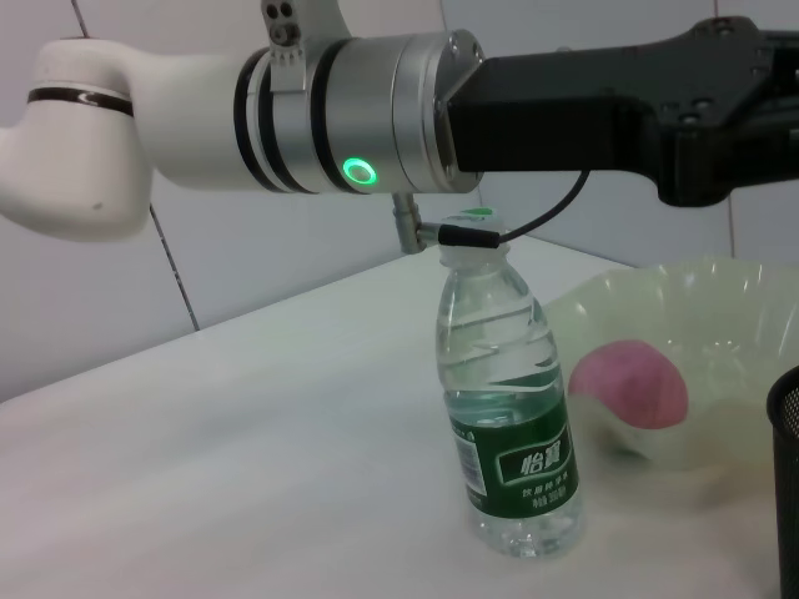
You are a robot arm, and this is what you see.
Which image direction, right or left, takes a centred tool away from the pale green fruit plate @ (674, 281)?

left

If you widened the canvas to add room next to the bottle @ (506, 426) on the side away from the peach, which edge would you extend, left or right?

left

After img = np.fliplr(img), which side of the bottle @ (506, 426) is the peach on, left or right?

left

